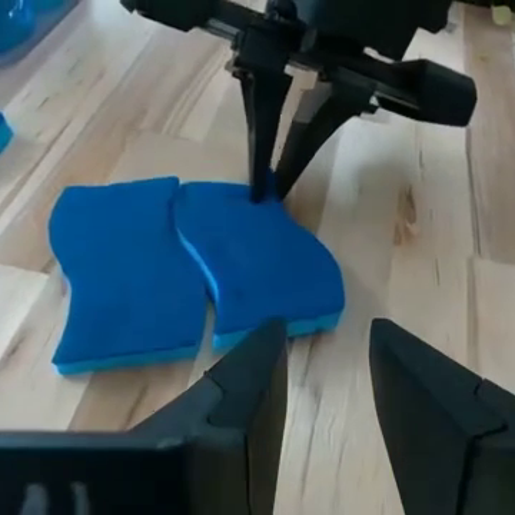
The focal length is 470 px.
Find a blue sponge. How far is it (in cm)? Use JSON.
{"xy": [138, 285], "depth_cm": 22.7}
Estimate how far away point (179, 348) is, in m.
0.215
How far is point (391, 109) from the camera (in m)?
0.266
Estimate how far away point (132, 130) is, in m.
0.308
